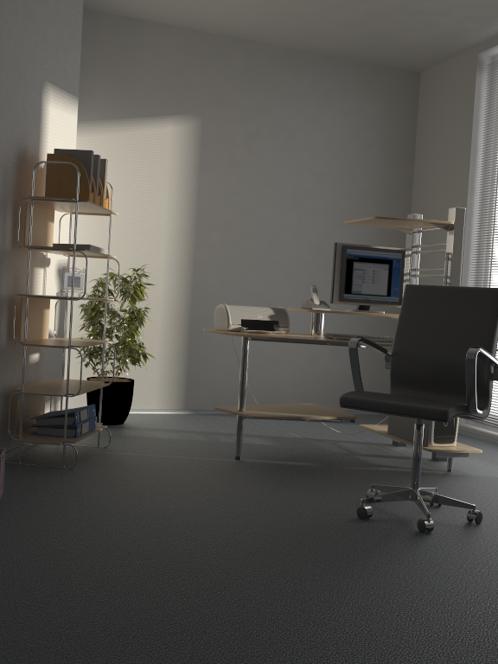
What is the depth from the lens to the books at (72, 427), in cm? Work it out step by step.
Opposite edges: (31, 426), (96, 419)
True size parallel to the image plane ≈ 36.5 cm
Size in pixels = sqrt((96 - 31)^2 + (426 - 419)^2) = 65 px
Focal length ≈ 770 px
Depth = focal length * true size / size in pixels = 770 * 36.5 / 65 = 432.4 cm
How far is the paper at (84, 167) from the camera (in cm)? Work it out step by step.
Opposite edges: (79, 149), (79, 198)
True size parallel to the image plane ≈ 26.3 cm
Size in pixels = 198 - 149 = 49 px
Depth = focal length * true size / size in pixels = 770 * 26.3 / 49 = 413.3 cm
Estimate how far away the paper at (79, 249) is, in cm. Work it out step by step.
Opposite edges: (52, 245), (104, 250)
True size parallel to the image plane ≈ 29.6 cm
Size in pixels = sqrt((104 - 52)^2 + (250 - 245)^2) = 52 px
Depth = focal length * true size / size in pixels = 770 * 29.6 / 52 = 438.3 cm
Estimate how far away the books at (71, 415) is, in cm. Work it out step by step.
Opposite edges: (35, 422), (96, 412)
True size parallel to the image plane ≈ 33.8 cm
Size in pixels = sqrt((96 - 35)^2 + (422 - 412)^2) = 62 px
Depth = focal length * true size / size in pixels = 770 * 33.8 / 62 = 419.8 cm
